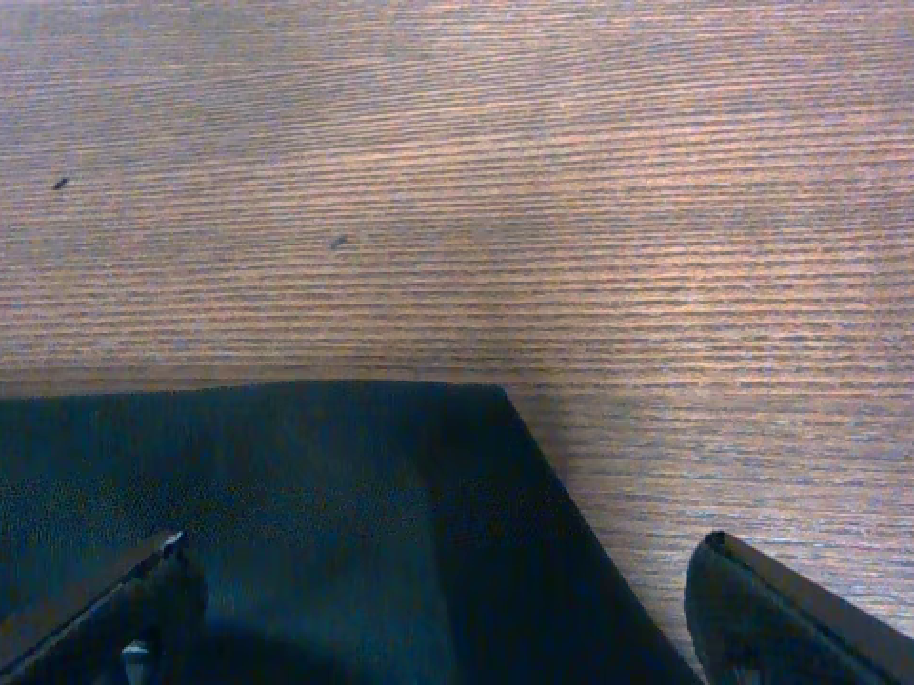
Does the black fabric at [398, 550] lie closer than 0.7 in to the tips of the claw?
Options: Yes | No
No
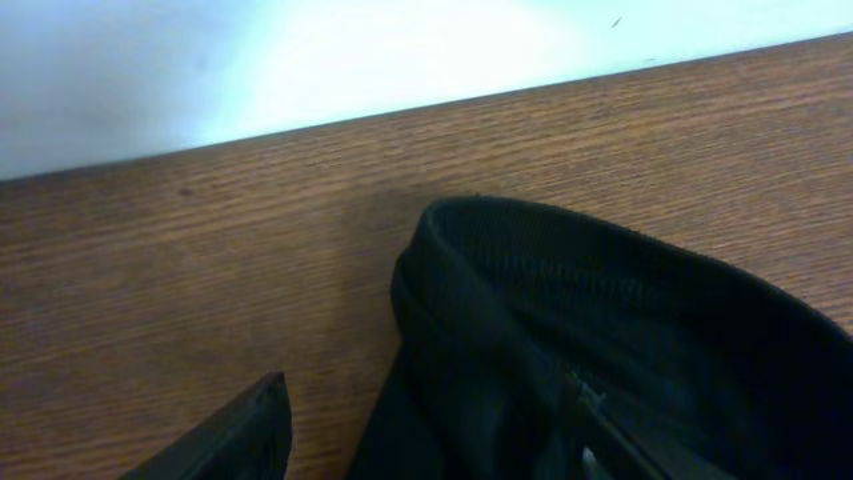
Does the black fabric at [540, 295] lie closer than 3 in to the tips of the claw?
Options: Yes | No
Yes
